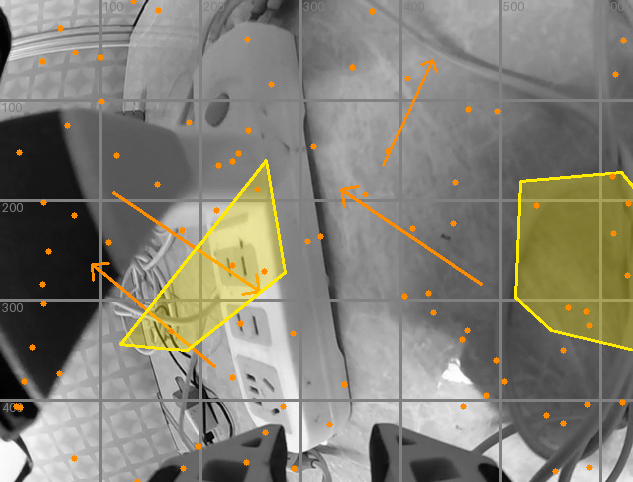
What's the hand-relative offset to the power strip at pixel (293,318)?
Left 1.5 centimetres / up 0.9 centimetres / forward 4.2 centimetres.

